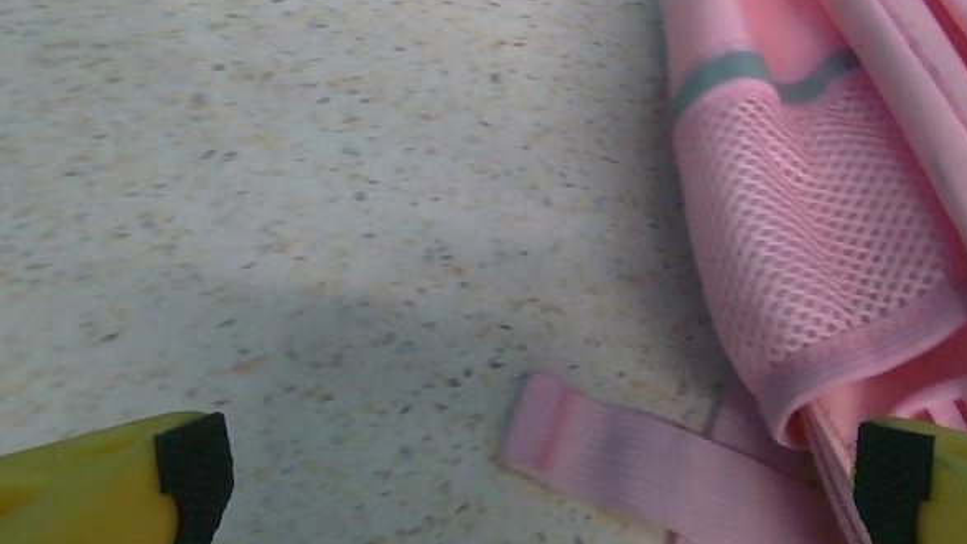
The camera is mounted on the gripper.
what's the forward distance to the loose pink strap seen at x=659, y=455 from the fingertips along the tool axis ~55 millimetres
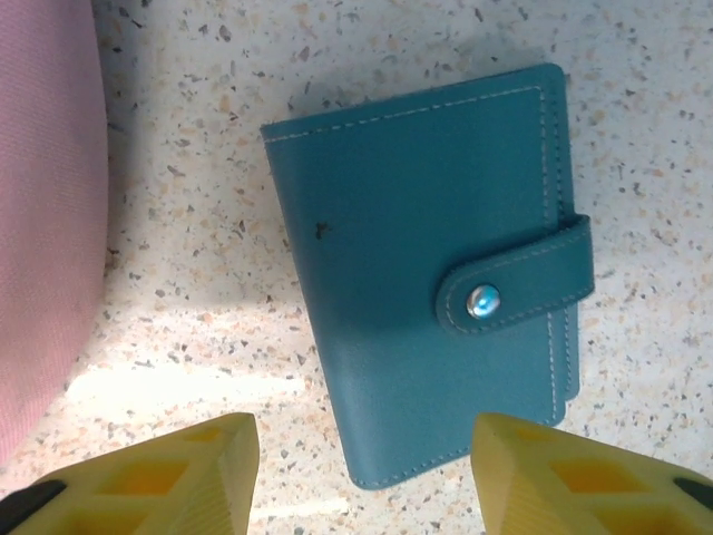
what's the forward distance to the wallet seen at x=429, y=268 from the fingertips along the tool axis ~32 millimetres
